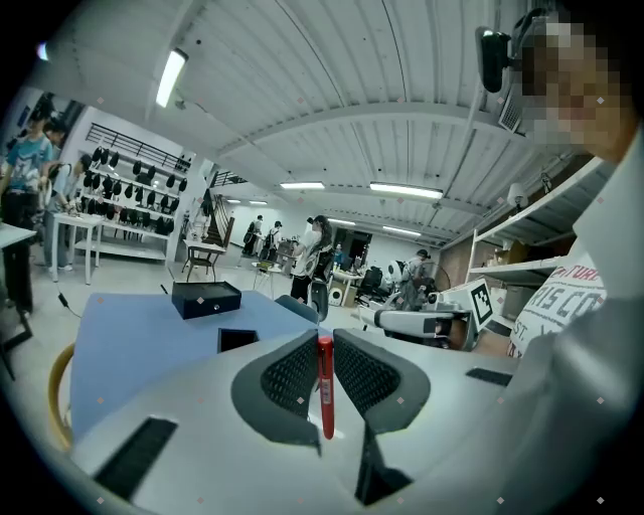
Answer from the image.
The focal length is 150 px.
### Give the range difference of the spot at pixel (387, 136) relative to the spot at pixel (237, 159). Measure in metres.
Approximately -1.47 m

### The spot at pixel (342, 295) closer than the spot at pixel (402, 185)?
No

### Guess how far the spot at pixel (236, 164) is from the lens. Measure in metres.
Approximately 3.33 m

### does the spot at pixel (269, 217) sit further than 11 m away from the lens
No

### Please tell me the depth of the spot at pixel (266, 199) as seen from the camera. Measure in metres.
Approximately 4.74 m

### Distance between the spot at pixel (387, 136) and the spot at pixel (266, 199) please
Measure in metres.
Approximately 4.14 m

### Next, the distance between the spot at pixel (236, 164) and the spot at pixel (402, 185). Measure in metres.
Approximately 3.99 m

